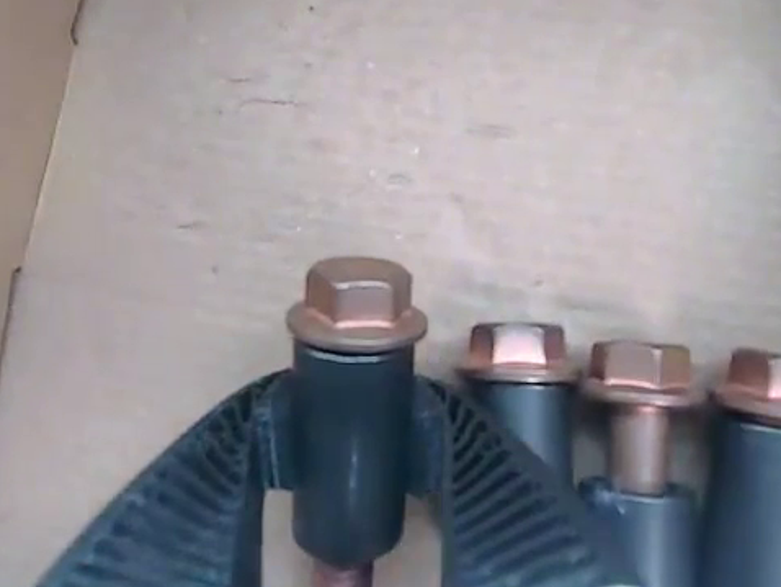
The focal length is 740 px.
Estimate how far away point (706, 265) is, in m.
0.145
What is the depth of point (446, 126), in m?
0.161
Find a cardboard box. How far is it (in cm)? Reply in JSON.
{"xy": [397, 62], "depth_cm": 16.5}
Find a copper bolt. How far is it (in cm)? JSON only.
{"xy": [353, 304], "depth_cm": 11.0}
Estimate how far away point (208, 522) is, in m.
0.091
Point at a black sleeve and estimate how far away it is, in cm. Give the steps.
Pixel: (347, 447)
Edges: (290, 456), (410, 460)
Size in the image = √((410 − 290)² + (460 − 456)²) = 120 px
Actual size ≈ 1.8 cm
Distance from the camera = focal length × actual size ÷ size in the image = 740 × 1.8 ÷ 120 = 11.1 cm
